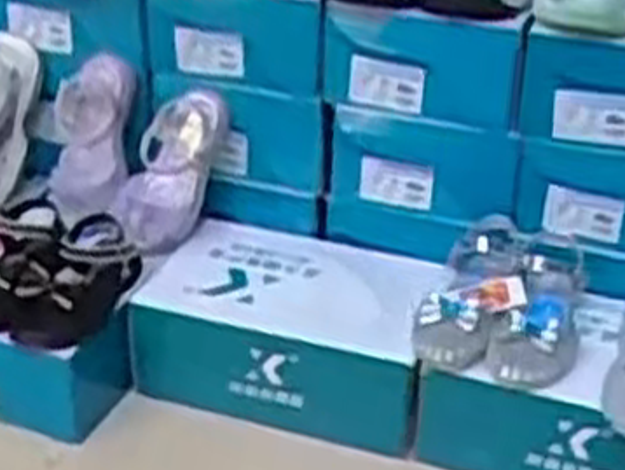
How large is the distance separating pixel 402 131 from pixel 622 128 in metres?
0.246

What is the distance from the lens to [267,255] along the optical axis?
1.584 meters

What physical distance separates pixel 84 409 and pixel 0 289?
0.514 ft

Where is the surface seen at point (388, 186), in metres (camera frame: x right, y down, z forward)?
(0.085, -0.054, 1.535)

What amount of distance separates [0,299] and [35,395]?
11.9 cm

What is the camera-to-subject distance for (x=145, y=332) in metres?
1.468

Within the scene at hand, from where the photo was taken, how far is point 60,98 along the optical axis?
1.625 meters

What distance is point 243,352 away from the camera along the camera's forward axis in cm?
142.3

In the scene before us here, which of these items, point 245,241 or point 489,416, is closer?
point 489,416

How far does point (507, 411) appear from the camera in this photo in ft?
4.363

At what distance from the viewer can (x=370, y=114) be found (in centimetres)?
151.0

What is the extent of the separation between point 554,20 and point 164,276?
0.516m

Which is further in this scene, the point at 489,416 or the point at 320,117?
the point at 320,117

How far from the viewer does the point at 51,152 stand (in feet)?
5.413

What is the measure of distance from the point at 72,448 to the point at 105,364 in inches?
3.80

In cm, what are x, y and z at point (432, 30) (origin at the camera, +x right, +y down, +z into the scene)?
(12.1, -20.5, 139.2)

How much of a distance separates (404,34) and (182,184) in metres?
0.307

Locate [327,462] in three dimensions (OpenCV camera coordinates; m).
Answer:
(0.016, 0.236, 1.400)

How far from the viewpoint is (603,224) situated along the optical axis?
1428mm

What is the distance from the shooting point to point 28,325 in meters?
1.413

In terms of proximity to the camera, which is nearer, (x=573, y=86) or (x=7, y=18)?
(x=573, y=86)
